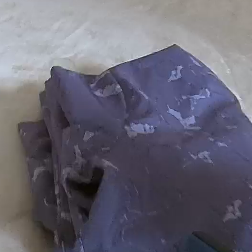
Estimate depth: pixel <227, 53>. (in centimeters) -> Around 65.6 cm
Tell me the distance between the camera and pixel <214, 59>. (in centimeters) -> Around 61.2 cm
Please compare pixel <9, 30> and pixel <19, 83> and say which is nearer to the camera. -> Pixel <19, 83>
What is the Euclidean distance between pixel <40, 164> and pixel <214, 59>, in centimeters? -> Around 42.3 cm
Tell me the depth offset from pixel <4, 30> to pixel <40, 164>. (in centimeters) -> Around -27.9 cm
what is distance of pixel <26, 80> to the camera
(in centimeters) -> Around 43.5 cm
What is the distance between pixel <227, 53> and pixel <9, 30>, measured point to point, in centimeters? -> Around 40.1 cm
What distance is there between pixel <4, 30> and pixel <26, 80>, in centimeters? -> Around 18.7 cm
